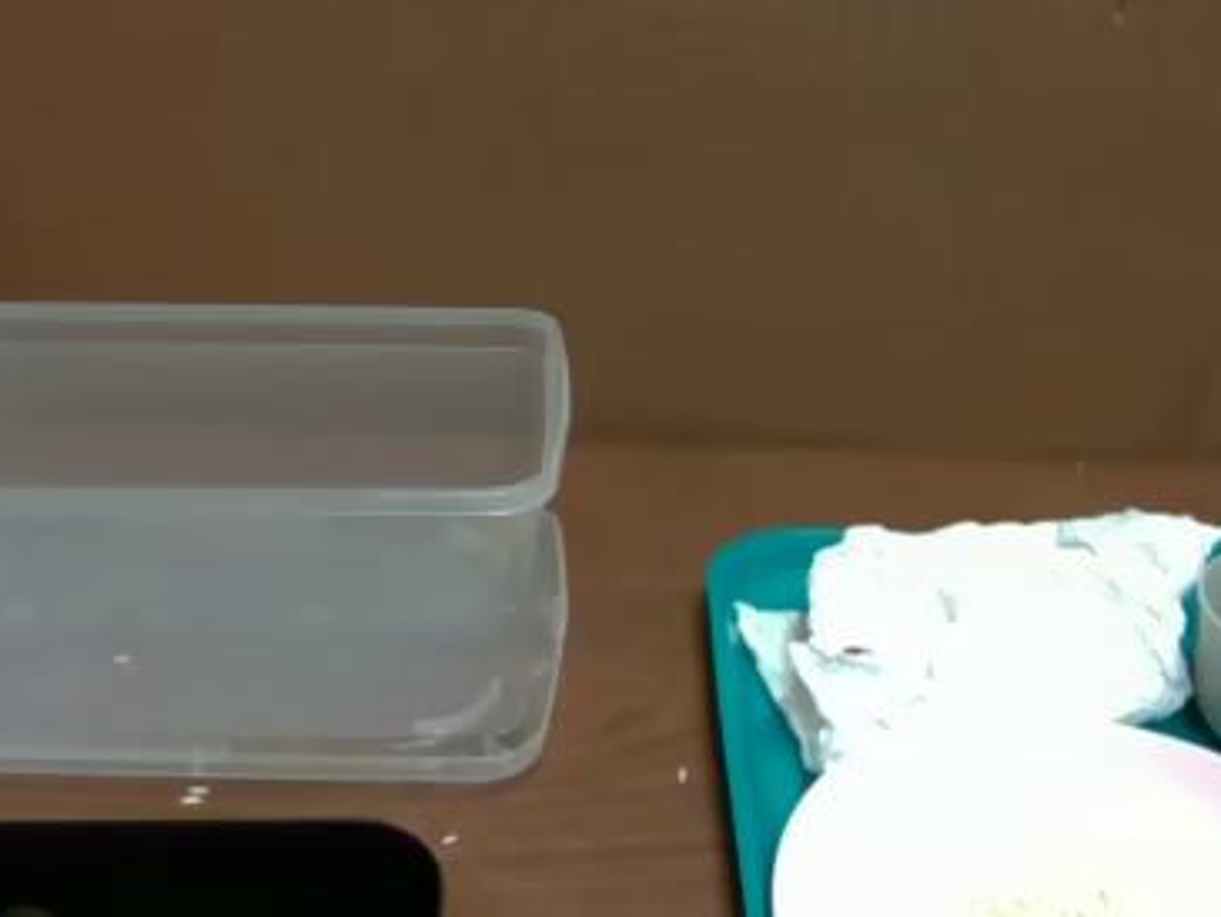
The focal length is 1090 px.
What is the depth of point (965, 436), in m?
0.61
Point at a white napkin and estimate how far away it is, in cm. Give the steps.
Location: (978, 620)
Edge pixels: (756, 660), (1183, 597)
Span in the image = √((1183 - 756)² + (660 - 597)²) = 432 px
Real span ≈ 15.8 cm
Depth = focal length × real span / span in the image = 1090 × 15.8 / 432 = 39.9 cm
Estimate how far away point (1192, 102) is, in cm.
51.9
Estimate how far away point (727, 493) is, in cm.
56.0
